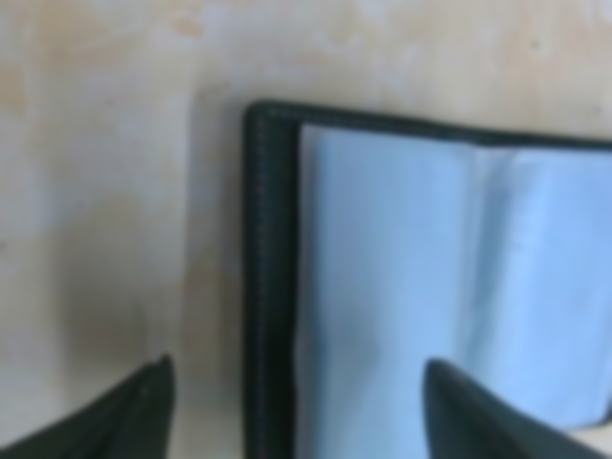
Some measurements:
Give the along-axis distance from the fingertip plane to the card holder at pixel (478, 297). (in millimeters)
around 39 mm
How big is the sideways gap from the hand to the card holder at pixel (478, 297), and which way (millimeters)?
right by 56 mm
